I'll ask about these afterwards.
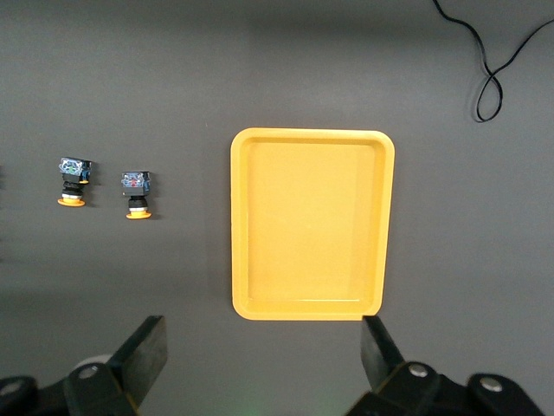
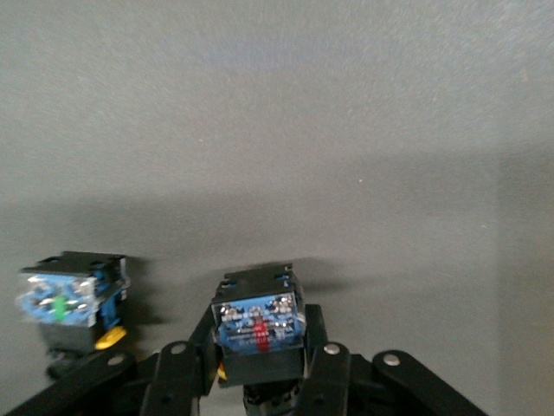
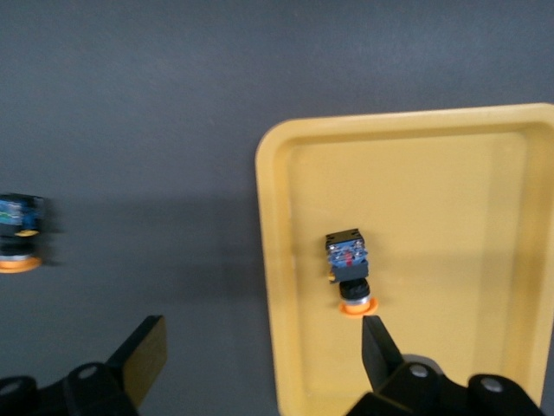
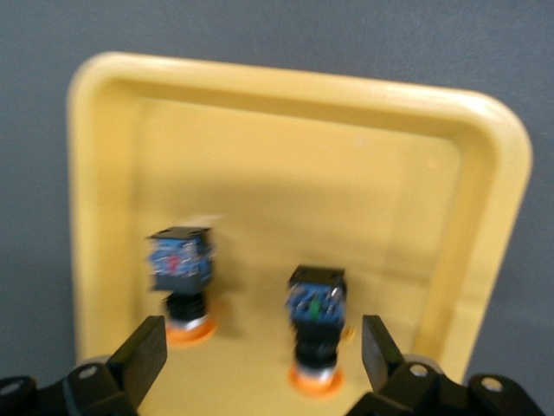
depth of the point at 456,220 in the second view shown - 161 mm
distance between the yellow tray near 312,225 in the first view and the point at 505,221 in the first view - 352 mm
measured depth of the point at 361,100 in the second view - 150 mm
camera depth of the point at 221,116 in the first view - 556 mm
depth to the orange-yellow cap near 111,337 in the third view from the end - 159 mm
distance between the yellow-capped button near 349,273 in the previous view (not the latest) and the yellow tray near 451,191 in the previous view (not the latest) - 123 mm
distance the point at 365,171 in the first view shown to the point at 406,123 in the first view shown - 104 mm
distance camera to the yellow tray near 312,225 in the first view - 593 mm
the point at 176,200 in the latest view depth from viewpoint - 242 mm
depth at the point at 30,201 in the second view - 168 mm
